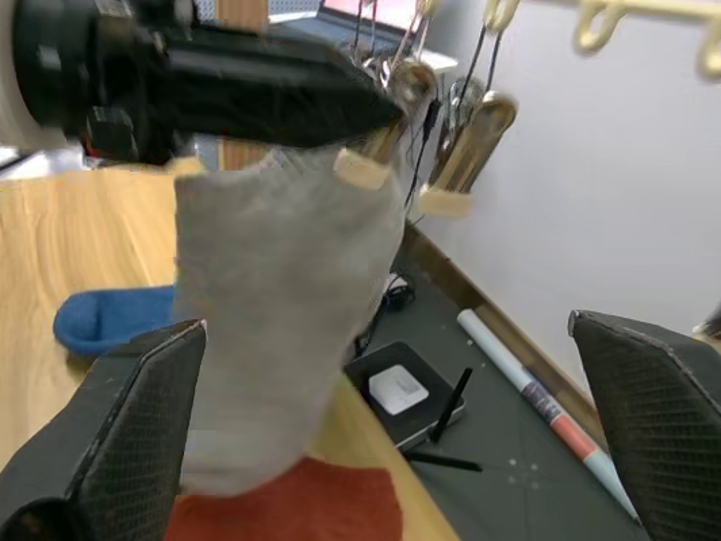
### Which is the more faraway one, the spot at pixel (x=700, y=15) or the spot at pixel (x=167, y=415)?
I'd go with the spot at pixel (x=700, y=15).

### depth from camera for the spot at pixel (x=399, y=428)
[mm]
The spot at pixel (x=399, y=428) sits about 1012 millimetres away.

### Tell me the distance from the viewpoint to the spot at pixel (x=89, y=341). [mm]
Roughly 343 millimetres from the viewpoint.

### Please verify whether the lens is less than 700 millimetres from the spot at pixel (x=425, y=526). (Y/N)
Y

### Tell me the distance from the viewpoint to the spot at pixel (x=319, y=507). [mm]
Roughly 292 millimetres.

